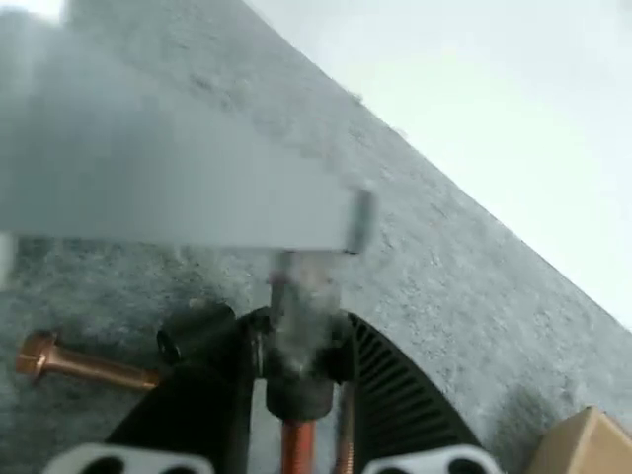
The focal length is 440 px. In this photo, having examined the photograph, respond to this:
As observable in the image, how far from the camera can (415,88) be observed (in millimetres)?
450

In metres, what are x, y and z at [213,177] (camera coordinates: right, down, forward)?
(-0.019, -0.010, 0.074)

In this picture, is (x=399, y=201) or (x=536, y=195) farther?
(x=536, y=195)

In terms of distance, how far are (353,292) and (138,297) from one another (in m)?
0.13

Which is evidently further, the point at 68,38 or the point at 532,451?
the point at 532,451

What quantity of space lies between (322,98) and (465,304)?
0.25m

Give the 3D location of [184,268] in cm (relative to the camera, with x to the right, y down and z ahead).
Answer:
(-7.6, 1.6, 23.7)

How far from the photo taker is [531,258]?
1.409ft

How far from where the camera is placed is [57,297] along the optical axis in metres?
0.20

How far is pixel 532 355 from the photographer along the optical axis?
329 millimetres

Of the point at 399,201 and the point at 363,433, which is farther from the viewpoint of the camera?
the point at 399,201

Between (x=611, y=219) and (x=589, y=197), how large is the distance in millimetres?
28

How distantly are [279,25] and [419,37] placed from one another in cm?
16.7

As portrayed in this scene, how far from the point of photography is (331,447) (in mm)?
209

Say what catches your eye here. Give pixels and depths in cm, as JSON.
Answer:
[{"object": "loose bolt", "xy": [78, 364], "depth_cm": 17.4}, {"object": "black sleeve", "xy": [297, 388], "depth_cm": 11.8}]

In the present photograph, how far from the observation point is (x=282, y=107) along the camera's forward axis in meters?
0.40

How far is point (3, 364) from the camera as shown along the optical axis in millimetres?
170

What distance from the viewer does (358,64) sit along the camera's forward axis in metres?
0.47
